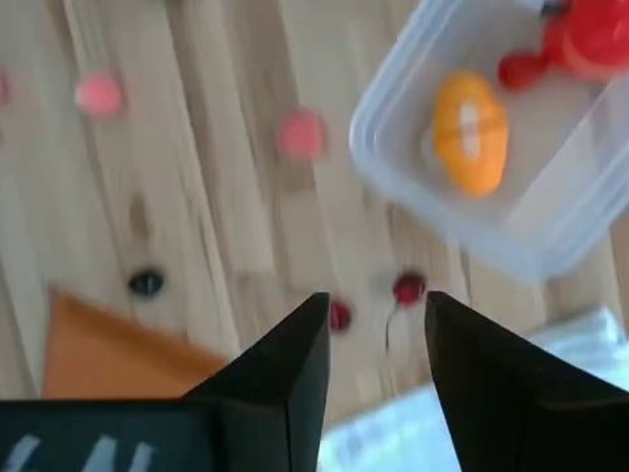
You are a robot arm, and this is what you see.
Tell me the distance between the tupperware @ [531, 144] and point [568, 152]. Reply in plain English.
The actual distance between the tupperware @ [531, 144] and point [568, 152] is close to 0.022 m.

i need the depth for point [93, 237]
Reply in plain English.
The photo places point [93, 237] at a depth of 0.366 m.

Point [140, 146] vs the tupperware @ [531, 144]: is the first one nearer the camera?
Nope

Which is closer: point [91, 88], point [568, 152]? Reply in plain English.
Of point [91, 88] and point [568, 152], the camera is closer to point [568, 152].

